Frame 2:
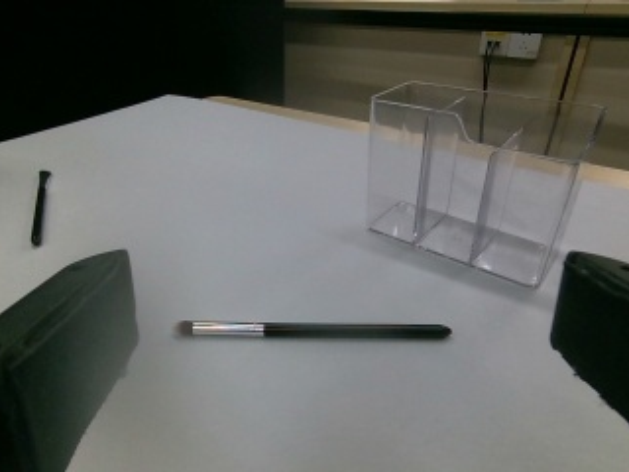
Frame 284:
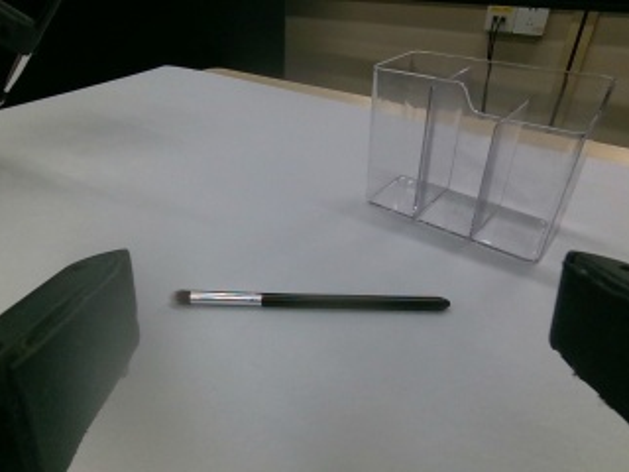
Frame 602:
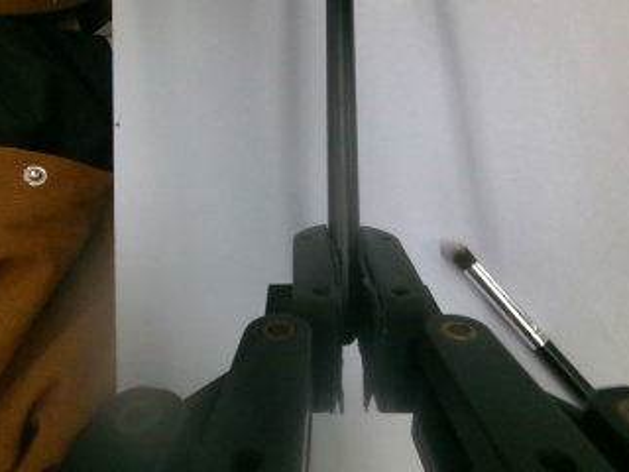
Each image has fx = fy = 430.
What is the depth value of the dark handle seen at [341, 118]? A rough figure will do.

10 cm

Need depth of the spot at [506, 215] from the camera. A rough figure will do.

18 cm

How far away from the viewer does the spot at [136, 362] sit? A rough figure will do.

19 cm

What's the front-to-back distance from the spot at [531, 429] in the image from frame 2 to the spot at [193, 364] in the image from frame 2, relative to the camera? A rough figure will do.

3 cm

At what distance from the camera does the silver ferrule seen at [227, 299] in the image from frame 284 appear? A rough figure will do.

24 cm

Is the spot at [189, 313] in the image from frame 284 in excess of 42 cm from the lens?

no

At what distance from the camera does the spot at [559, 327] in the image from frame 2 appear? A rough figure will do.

9 cm

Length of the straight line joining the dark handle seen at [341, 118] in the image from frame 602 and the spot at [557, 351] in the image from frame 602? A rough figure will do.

13 cm

